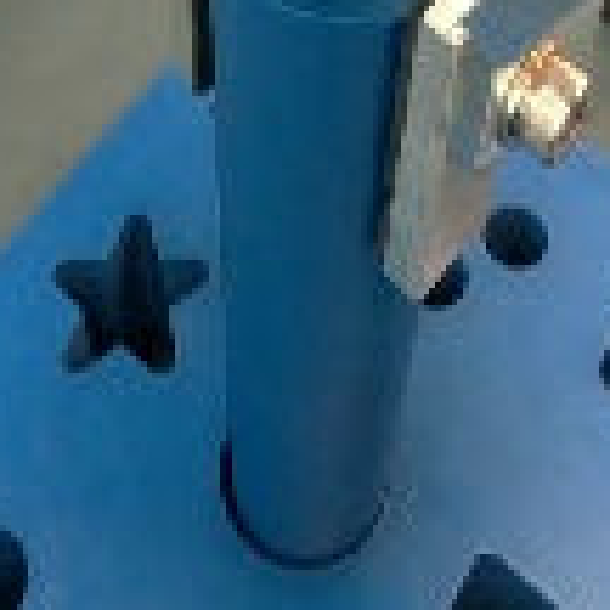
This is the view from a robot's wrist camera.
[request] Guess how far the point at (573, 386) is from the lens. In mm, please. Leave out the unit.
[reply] 239
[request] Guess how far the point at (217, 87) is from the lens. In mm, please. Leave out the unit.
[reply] 141
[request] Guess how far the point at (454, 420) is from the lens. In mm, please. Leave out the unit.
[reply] 235
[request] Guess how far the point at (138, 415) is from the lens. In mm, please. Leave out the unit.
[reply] 236
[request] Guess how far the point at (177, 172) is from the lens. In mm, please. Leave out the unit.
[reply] 278
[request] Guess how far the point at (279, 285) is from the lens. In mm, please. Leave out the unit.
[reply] 152
